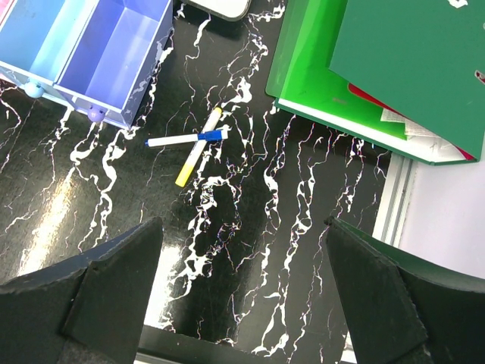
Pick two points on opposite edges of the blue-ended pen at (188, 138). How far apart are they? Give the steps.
True size: about 11.2 cm
Edge pixels: (145, 144), (227, 134)
Size in pixels = sqrt((227 - 145)^2 + (144 - 134)^2) = 83 px
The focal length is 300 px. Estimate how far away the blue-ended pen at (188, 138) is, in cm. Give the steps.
Distance = focal length * true size / size in pixels = 300 * 11.2 / 83 = 40.5 cm
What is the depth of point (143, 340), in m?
0.384
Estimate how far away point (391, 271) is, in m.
0.082
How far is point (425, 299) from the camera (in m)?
0.066
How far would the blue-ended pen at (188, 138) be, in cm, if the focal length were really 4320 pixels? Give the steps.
Distance = focal length * true size / size in pixels = 4320 * 11.2 / 83 = 582.9 cm
